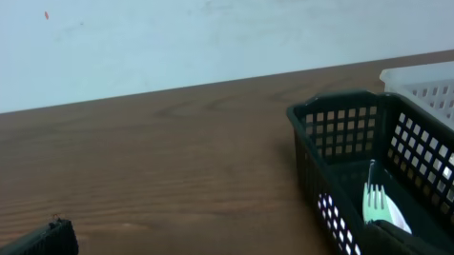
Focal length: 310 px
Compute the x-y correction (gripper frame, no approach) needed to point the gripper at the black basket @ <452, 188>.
right by 20.6 cm / down by 9.3 cm
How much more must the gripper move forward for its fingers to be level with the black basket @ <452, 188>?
~14.5 cm
